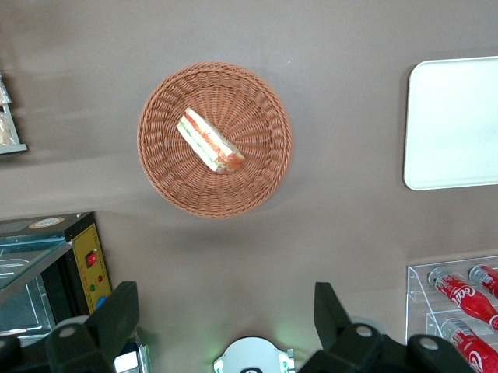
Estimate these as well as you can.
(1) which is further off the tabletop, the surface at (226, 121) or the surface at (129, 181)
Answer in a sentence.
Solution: Of the surface at (226, 121) and the surface at (129, 181), the surface at (226, 121) is higher.
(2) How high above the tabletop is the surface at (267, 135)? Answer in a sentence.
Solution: The surface at (267, 135) is 1.7 centimeters above the tabletop.
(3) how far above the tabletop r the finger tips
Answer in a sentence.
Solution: The tool tip's height over the tabletop is 48.6 centimeters.
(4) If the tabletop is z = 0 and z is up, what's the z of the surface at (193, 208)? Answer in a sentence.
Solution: Relative to the tabletop, the height of the surface at (193, 208) is 5.2 centimeters.
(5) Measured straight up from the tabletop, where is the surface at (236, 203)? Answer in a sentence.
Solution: Measured up from the tabletop, the surface at (236, 203) is at 3.6 centimeters.
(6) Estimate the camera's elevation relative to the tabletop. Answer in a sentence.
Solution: The lens's height over the tabletop is 63.1 centimeters.
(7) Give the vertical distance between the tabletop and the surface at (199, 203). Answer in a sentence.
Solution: The surface at (199, 203) is 3.6 centimeters above the tabletop.
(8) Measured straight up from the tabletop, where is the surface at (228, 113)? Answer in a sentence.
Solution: Relative to the tabletop, the height of the surface at (228, 113) is 2.1 centimeters.
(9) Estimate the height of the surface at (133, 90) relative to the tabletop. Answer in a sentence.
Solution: The surface at (133, 90) is 0.0 centimeters above the tabletop.
